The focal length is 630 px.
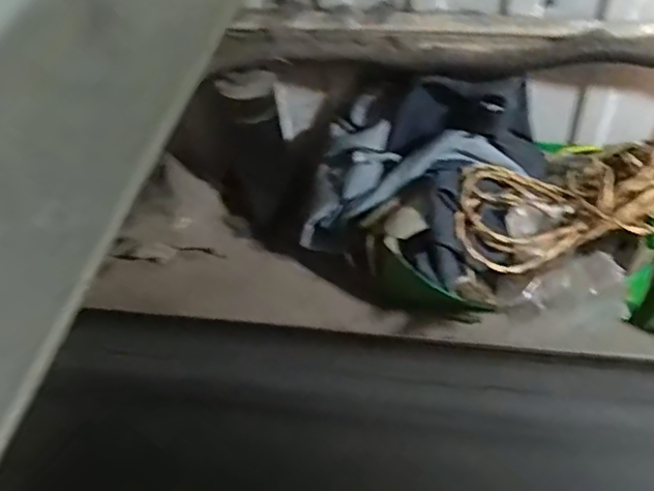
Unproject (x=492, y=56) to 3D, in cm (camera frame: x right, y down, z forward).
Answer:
(17.6, -20.1, 64.4)

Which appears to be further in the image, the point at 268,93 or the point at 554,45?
the point at 268,93

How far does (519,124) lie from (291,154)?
34.1 centimetres

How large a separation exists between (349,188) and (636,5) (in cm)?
38.1

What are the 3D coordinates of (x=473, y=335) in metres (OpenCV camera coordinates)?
(0.185, 0.111, 0.776)

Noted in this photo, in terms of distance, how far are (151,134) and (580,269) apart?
430 millimetres

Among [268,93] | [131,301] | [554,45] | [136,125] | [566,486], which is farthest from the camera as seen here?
[131,301]

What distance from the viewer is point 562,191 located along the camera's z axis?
2.472 ft

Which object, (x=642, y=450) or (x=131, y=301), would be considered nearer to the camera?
(x=642, y=450)

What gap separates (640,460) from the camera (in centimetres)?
67.5

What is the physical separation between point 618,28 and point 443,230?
285 mm

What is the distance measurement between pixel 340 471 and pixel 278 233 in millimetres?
346

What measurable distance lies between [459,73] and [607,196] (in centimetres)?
22.0

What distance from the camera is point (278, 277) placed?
2.986ft

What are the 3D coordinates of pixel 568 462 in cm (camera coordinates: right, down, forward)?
(27.5, 24.5, 69.8)

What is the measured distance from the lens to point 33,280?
0.30 metres

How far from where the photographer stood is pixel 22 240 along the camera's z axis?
0.918 ft

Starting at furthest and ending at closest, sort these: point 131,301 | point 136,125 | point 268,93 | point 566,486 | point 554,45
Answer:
point 131,301 → point 268,93 → point 566,486 → point 554,45 → point 136,125

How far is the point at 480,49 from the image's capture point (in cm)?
64.3

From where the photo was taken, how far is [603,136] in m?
0.77

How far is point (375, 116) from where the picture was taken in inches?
31.90

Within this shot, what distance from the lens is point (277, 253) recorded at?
0.93 meters

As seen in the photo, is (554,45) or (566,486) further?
(566,486)
